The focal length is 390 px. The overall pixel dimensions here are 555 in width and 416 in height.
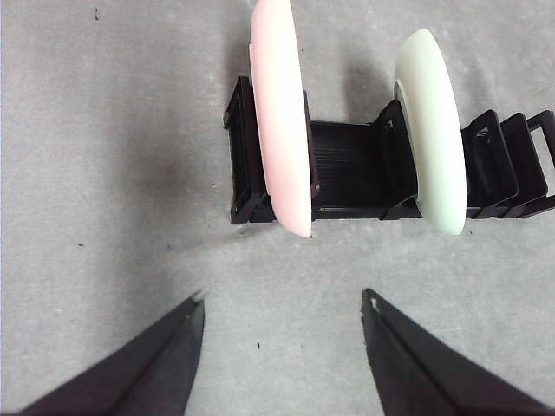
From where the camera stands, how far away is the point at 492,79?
59.9 cm

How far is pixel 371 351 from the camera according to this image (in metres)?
0.109

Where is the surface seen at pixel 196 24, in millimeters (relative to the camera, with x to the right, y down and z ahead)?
(-101, -213, 457)

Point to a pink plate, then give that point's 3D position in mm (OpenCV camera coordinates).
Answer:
[283,113], at (-1, -61, 252)

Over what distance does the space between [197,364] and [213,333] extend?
25.7 centimetres

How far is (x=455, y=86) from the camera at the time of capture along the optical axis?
0.568m

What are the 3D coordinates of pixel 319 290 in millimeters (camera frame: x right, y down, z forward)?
(36, 84, 402)

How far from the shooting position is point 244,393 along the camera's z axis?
34.9 cm

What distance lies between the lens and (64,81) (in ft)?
1.263

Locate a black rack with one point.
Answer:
(348, 165)

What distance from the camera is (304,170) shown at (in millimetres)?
260

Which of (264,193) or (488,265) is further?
(488,265)

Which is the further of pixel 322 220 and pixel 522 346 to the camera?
pixel 522 346

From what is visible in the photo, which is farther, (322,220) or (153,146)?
(322,220)

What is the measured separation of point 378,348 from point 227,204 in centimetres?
31.0

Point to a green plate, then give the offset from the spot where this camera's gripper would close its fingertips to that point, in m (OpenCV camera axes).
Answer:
[430, 129], offset (0.114, -0.092, 0.187)

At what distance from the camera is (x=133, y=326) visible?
33.8 cm

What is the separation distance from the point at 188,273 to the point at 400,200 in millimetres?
224

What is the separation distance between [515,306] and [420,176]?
0.829 ft

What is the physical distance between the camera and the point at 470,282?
1.524 ft

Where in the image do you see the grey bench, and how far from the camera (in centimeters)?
[113, 156], 37.7 centimeters
